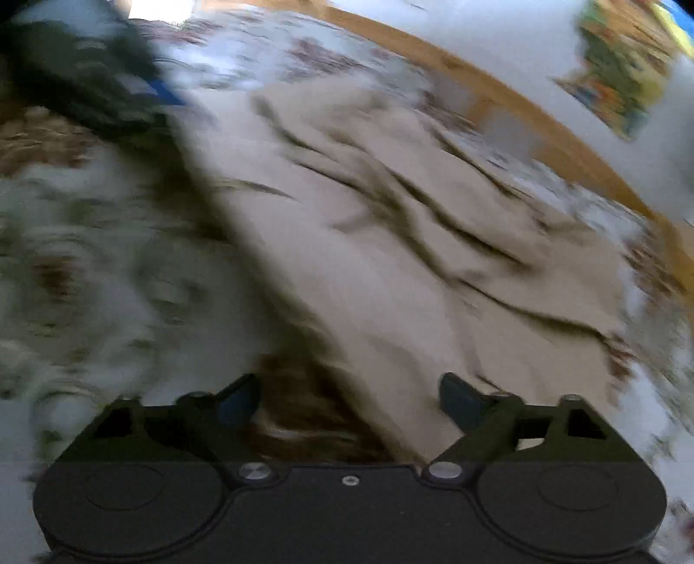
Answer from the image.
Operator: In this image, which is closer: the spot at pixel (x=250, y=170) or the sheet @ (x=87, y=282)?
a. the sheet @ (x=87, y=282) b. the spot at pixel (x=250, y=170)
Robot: a
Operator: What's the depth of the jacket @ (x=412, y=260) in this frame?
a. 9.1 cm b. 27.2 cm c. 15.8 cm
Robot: b
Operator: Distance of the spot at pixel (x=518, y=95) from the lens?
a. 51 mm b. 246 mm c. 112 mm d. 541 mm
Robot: d
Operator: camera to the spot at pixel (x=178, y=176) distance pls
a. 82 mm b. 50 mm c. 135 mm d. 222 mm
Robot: d
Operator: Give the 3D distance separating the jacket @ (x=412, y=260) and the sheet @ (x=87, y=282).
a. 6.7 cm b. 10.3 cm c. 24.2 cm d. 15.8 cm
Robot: c
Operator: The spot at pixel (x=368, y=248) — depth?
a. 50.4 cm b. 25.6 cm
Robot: b
